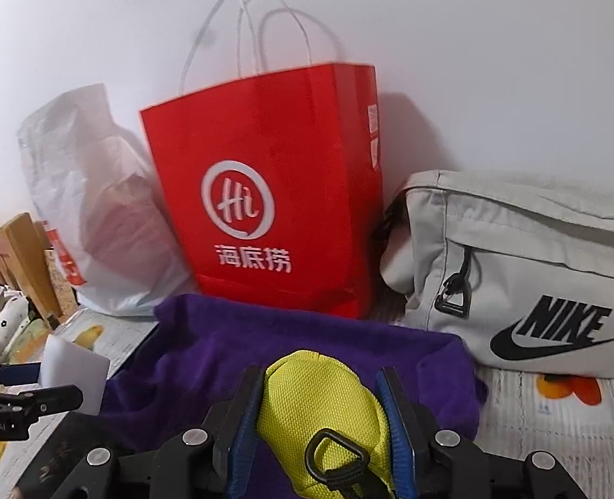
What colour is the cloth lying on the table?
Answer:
Purple
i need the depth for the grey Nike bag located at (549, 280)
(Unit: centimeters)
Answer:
22.2 centimeters
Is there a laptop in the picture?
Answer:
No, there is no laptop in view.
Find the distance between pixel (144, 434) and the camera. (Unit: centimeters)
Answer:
25.4 centimeters
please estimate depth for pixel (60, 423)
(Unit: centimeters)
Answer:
20.8 centimeters
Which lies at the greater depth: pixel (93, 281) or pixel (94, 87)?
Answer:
pixel (93, 281)
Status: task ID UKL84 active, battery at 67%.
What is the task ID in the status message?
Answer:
UKL84
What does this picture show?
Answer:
A robot gripper holds a yellow fabric item with a black clip above a purple cloth, with a red paper bag, a white plastic bag and a grey Nike bag standing against a white wall.
